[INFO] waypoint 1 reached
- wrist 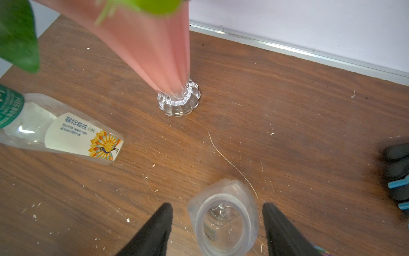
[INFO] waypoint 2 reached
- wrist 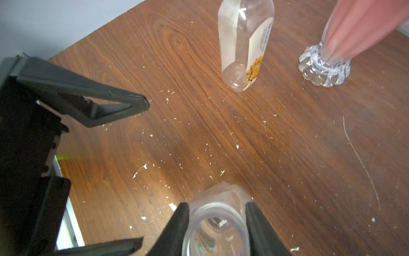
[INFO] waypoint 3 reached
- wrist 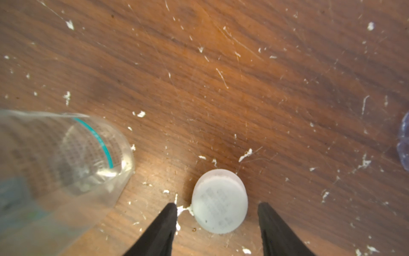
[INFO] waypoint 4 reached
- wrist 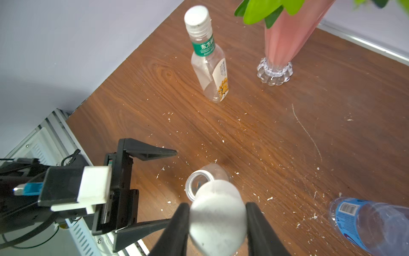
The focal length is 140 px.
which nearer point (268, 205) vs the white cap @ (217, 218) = white cap @ (217, 218)
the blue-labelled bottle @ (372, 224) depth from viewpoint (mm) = 189
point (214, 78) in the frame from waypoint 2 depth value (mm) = 306
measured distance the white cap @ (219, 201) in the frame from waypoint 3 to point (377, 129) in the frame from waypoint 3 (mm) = 131
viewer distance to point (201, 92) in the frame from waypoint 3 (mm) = 108
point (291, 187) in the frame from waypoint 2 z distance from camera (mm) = 232
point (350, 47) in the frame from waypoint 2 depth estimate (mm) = 206
